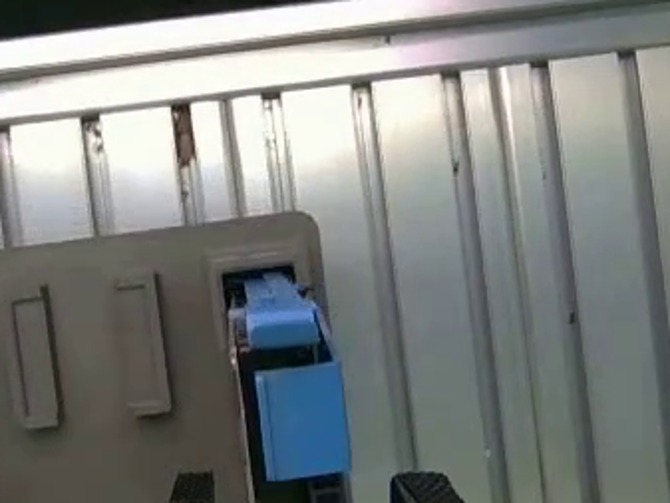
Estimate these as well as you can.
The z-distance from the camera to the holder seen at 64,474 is 332 mm.
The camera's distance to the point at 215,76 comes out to 338 mm.
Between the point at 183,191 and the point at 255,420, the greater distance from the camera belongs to the point at 183,191.
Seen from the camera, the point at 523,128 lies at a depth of 355 mm.
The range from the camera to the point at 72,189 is 334 mm.
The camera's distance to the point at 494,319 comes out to 359 mm.
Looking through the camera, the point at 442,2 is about 346 mm away.
